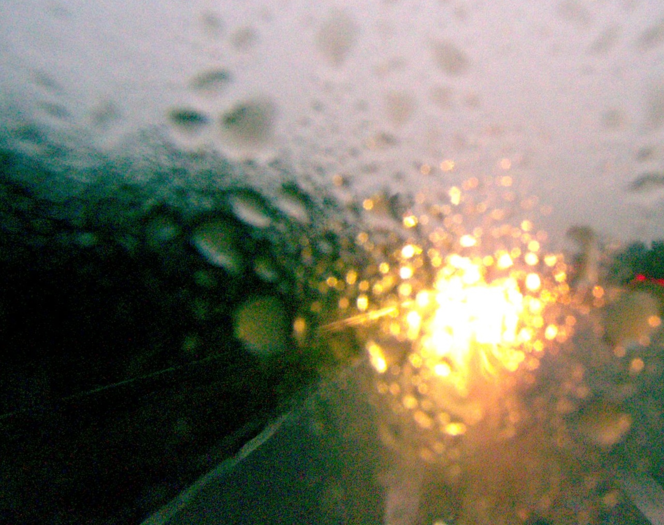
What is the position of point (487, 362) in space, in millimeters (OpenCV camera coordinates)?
(3421, 2204, 9828)

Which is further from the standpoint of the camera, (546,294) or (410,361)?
(546,294)

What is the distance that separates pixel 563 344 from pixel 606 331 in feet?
12.3

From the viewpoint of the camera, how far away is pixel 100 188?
62.0 ft

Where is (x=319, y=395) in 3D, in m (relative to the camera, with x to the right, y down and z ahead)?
(-0.16, 2.21, 7.98)

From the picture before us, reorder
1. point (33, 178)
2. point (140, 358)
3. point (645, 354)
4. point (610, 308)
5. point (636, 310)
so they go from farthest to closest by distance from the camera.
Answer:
point (610, 308) > point (636, 310) > point (33, 178) > point (140, 358) > point (645, 354)

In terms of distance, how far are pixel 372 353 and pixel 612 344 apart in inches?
254

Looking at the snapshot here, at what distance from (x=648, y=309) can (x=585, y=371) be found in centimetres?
1591

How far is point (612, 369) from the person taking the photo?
26.2 feet

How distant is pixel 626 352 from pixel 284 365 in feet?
25.7

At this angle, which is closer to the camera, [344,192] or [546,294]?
[546,294]

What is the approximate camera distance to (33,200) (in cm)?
1839

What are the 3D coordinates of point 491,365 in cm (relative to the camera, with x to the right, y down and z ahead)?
(335, 217, 936)

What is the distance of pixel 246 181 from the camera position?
23.2m

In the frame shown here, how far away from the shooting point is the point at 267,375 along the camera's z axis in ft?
28.8

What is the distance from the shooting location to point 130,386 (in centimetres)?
1480

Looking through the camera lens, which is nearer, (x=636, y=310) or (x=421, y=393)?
(x=421, y=393)

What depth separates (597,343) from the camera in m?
11.4

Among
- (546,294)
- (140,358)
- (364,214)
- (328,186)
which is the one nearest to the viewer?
(140,358)

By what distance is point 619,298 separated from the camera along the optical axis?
84.8ft

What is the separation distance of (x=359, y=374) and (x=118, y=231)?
15.6 m

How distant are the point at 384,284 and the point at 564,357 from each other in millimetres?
50346

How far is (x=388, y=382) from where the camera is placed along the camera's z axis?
27.3 ft
